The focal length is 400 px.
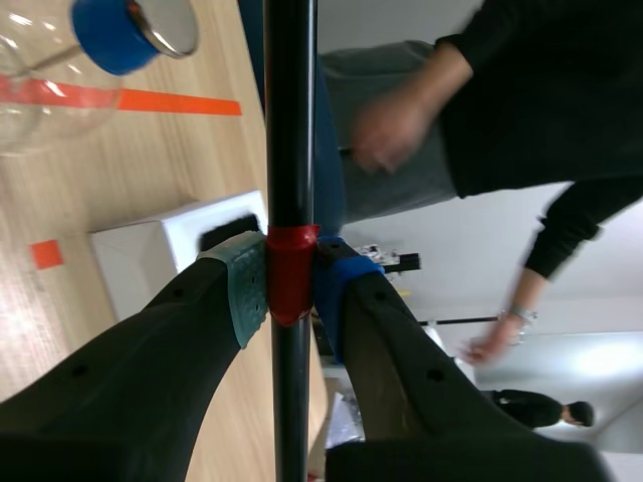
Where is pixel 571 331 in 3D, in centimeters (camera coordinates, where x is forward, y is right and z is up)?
(237.6, 148.7, -57.0)

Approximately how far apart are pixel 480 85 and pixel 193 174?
1.822 ft

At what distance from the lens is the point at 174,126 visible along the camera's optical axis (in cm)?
42.0

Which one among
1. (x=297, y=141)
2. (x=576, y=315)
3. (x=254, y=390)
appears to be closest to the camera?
(x=297, y=141)

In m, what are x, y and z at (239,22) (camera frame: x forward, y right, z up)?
(0.571, -0.130, 0.318)

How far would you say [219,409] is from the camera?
441 mm

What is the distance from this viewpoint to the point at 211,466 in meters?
0.416

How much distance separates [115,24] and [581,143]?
2.425 ft

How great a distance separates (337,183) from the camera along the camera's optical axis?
0.704 metres

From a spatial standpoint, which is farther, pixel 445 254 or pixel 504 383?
pixel 504 383

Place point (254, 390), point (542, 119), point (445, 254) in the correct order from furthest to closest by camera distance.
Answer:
1. point (445, 254)
2. point (542, 119)
3. point (254, 390)

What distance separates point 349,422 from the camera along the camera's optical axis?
84.10 inches

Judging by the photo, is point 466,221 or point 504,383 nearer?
point 466,221

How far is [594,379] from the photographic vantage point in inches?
90.41

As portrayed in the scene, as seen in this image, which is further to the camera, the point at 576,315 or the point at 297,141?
the point at 576,315

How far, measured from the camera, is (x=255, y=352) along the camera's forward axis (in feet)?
1.723

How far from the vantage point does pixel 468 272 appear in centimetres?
230.4

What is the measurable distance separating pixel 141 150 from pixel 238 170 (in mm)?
167

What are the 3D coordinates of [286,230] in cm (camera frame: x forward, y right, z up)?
(11.2, -1.2, 0.2)

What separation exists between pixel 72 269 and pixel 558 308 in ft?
9.057

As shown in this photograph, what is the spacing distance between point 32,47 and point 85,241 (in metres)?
0.147

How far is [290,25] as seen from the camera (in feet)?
0.302

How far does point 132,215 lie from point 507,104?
25.24 inches
